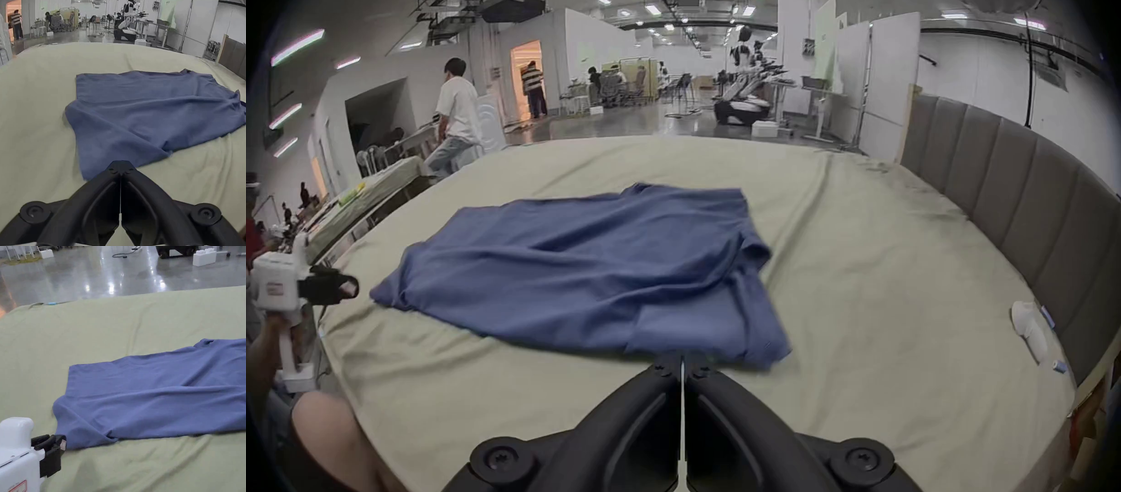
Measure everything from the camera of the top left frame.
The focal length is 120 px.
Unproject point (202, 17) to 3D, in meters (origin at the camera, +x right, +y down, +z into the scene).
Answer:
(1.965, -2.444, 1.826)

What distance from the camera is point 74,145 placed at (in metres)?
0.19

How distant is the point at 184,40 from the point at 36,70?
381.9cm

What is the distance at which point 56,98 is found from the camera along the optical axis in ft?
0.90

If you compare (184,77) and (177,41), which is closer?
(184,77)

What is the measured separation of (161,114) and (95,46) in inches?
26.94

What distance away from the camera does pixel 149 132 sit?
0.23 meters

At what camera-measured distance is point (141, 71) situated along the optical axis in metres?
0.43

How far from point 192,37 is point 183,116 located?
3.51 metres

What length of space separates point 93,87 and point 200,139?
29.0cm

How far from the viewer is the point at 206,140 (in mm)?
225

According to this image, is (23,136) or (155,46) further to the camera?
(155,46)

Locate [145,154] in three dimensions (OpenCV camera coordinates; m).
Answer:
(0.035, 0.049, 0.190)

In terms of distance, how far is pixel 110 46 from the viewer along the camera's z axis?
2.405 ft

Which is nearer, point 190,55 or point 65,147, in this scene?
point 65,147

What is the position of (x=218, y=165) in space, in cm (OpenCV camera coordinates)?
(18.1, 8.6, 18.6)

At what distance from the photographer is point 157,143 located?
0.21 m

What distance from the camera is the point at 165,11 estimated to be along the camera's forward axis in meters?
2.72

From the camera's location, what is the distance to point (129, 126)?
0.761ft

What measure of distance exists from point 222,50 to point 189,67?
3.163 feet

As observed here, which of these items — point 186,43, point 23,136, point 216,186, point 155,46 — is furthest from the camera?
point 155,46

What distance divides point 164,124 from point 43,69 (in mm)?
474

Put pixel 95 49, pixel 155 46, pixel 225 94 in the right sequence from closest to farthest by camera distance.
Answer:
pixel 225 94
pixel 95 49
pixel 155 46
